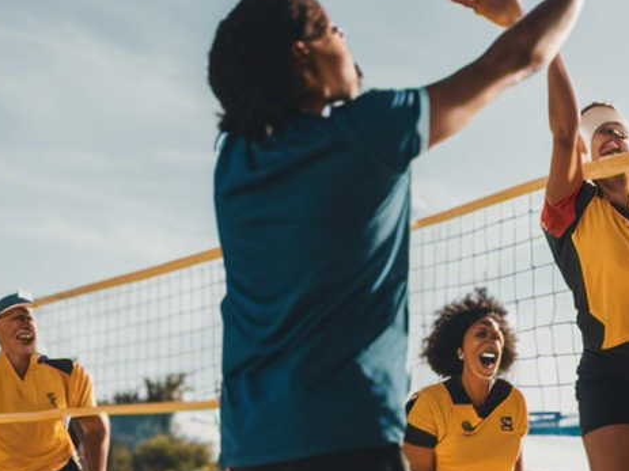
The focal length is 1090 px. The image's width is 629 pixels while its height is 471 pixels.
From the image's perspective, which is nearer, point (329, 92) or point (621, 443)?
point (329, 92)

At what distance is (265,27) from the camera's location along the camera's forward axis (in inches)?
79.1

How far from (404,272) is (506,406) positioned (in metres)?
2.26

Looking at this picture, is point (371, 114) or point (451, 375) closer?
point (371, 114)

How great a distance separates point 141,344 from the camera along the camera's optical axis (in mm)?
8033

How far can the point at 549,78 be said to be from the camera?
113 inches

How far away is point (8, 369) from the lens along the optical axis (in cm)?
529

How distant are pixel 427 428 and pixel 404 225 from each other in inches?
85.0

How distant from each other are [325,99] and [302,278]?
1.19ft

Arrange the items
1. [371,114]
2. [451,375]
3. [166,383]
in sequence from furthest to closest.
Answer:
1. [166,383]
2. [451,375]
3. [371,114]

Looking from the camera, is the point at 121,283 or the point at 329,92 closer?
the point at 329,92

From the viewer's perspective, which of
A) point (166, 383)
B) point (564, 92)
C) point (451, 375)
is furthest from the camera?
point (166, 383)

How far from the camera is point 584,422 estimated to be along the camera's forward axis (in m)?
3.24

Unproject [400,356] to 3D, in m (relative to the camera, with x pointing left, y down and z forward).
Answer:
(-0.15, 0.21, 1.94)

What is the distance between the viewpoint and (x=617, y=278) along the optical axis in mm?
3247

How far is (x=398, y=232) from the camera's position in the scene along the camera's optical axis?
6.54ft

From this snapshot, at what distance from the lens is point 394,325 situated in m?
1.94

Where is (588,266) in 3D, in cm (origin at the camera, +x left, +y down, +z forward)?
(-85, 9, 332)

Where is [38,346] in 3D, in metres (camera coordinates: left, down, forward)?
(1.26, 0.53, 5.49)

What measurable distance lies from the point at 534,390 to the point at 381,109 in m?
3.29

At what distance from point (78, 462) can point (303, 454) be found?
3541 millimetres

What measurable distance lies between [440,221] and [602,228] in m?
2.02

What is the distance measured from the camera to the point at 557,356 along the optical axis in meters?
4.68
